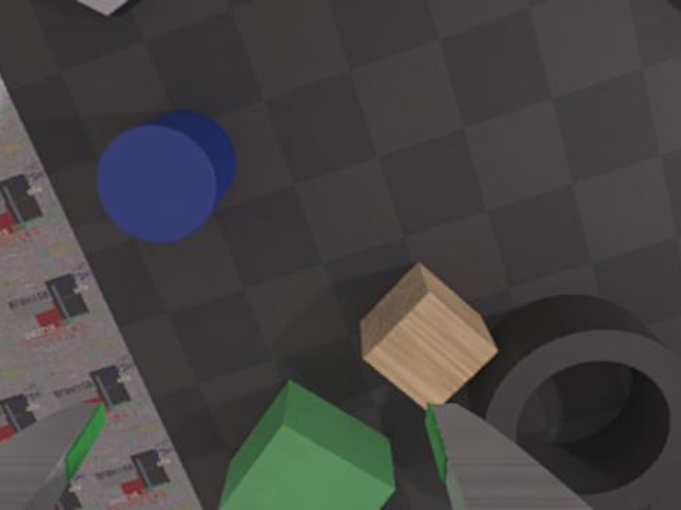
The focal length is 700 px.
Prompt: Which is closer, the cylinder near (166,174) or the roll of tape near (636,432), to the gripper fingertips?
A) the cylinder B) the roll of tape
Response: A) the cylinder

Prompt: Is the cube near (424,339) on the left or right of the gripper as seen in the photo?
A) right B) left
Response: A) right

Prompt: What move in the plane at right angles to the fingers makes the tool tip face the block near (309,459) head-on?
A) right by 7mm and down by 109mm B) right by 7mm and up by 109mm
Response: A) right by 7mm and down by 109mm

